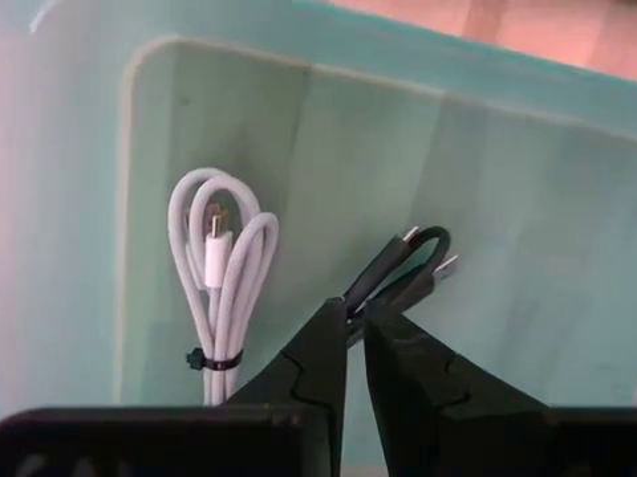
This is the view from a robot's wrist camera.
depth at pixel (499,339):
19.3 centimeters
estimated 3D distance, pixel (486,202) to pixel (48,375):
18.3 centimeters
distance from camera to pixel (48,375):
16.5 centimeters
Euclidean pixel (429,47)–pixel (96,93):
10.8 centimeters
pixel (486,202) depth (from camera):
16.7 centimeters
3D dist pixel (499,339) to pixel (500,172):
7.8 centimeters
